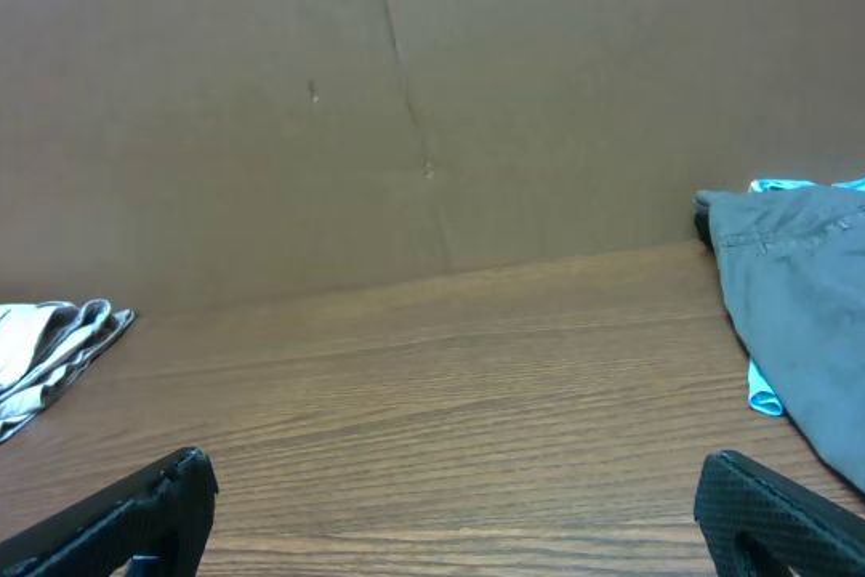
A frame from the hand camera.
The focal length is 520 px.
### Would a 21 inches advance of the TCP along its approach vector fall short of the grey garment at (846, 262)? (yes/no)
No

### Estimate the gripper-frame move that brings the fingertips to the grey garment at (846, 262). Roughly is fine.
Right by 12 inches, then down by 3 inches, then forward by 12 inches

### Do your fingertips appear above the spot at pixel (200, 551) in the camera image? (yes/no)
Yes

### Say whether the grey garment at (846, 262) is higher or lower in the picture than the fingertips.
Higher

